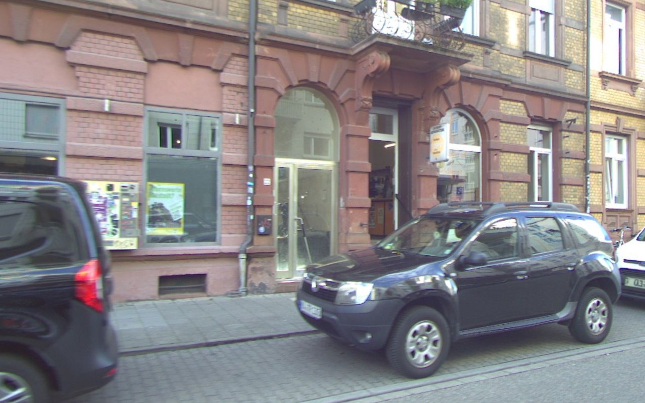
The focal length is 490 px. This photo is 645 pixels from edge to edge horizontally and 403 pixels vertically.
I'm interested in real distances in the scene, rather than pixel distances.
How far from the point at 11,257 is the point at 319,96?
28.2ft

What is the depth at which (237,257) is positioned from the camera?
864 centimetres

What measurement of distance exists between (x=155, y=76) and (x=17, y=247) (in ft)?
18.1

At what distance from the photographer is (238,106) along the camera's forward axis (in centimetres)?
887

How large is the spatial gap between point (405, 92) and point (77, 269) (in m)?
8.25

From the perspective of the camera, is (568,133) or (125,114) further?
(568,133)

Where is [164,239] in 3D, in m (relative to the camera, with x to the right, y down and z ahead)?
(-2.62, 0.61, 8.29)

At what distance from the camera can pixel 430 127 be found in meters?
10.3

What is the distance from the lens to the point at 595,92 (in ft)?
44.0

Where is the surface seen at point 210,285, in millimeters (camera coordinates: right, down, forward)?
(-1925, 1395, 8546)

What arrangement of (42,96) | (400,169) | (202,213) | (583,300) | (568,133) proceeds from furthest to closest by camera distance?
(568,133) > (400,169) > (202,213) > (42,96) > (583,300)

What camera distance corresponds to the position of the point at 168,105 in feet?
27.4

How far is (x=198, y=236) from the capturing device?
857 cm

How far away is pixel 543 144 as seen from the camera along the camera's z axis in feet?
42.3

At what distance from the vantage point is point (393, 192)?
11120 mm

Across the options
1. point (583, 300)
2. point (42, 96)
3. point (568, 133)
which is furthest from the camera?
point (568, 133)

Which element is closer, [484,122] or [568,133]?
[484,122]

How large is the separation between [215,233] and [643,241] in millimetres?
7384

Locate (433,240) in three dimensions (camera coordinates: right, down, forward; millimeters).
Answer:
(1528, 511, 6702)

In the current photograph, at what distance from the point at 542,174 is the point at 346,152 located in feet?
21.2

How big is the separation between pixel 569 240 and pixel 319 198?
20.1 feet

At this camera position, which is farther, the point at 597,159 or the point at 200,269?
the point at 597,159

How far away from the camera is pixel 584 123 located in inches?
513
